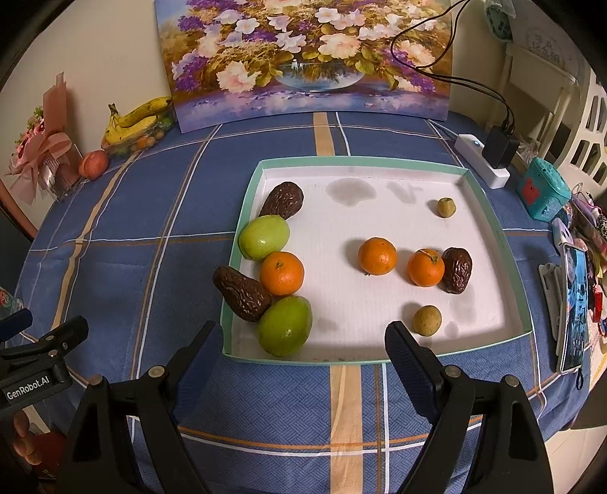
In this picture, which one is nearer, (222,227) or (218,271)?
(218,271)

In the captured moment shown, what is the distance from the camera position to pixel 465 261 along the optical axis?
0.18 metres

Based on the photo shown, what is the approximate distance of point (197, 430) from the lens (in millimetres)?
150

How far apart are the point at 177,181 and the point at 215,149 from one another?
8.7 cm

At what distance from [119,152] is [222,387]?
0.59 metres

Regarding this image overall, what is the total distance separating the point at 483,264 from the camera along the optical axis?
20.8cm

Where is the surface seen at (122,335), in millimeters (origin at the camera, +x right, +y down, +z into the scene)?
(-206, 85, 197)

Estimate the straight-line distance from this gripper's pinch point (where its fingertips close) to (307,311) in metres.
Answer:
0.05

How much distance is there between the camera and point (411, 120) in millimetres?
373

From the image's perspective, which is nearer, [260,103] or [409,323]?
[409,323]

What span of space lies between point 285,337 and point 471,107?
0.69m

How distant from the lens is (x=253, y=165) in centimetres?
31.0

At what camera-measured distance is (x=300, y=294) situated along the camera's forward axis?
0.21 metres

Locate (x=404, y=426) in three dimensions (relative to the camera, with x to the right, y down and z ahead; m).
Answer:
(0.085, 0.137, 0.143)

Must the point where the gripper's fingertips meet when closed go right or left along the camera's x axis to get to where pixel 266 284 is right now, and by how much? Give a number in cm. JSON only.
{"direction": "left", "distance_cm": 3.0}

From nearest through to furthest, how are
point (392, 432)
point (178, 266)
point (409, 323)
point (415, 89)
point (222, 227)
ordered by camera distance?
point (392, 432), point (409, 323), point (178, 266), point (222, 227), point (415, 89)

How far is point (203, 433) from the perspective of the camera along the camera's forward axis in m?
0.15

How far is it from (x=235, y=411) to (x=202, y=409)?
0.03 metres

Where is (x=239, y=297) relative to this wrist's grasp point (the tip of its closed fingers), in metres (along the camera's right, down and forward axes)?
(-0.051, -0.008, 0.048)

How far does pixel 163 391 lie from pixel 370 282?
0.19m

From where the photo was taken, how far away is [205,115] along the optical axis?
39.0 centimetres

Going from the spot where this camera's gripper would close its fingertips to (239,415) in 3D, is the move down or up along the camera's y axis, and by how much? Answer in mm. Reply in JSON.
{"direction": "down", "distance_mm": 93}

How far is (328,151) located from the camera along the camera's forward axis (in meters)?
0.31

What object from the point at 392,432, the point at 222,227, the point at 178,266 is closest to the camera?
the point at 392,432

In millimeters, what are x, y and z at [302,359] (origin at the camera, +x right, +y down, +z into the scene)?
(0, 81, 182)

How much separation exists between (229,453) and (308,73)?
0.55 metres

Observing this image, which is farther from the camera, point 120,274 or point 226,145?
point 226,145
